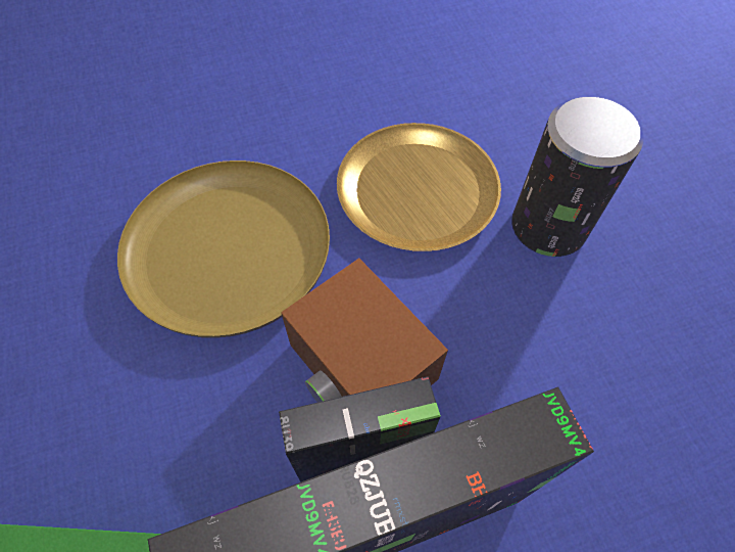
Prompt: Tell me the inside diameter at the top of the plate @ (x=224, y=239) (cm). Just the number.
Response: 17.2

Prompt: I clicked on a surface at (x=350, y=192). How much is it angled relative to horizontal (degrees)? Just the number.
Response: 28

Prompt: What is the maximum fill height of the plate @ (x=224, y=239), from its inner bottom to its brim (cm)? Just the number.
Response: 1.6

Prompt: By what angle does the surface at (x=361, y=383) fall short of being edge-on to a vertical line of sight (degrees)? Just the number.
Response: 90

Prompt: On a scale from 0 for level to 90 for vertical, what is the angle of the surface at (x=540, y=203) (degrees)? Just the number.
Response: 90

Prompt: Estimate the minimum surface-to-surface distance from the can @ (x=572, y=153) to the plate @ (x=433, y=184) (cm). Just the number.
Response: 1.4

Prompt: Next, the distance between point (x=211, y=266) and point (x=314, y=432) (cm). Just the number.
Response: 23.0

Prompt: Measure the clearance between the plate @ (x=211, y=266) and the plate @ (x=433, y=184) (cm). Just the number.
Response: 1.7

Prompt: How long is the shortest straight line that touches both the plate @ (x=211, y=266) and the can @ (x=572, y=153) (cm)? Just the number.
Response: 15.9

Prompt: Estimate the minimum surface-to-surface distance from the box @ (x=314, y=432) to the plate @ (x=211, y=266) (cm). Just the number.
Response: 10.2

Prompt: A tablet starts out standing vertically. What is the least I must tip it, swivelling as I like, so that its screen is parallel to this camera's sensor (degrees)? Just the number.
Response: 60

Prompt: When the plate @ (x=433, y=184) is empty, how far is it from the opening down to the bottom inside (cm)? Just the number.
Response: 1.0

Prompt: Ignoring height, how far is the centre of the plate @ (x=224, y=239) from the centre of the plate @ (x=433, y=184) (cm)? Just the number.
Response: 17.7

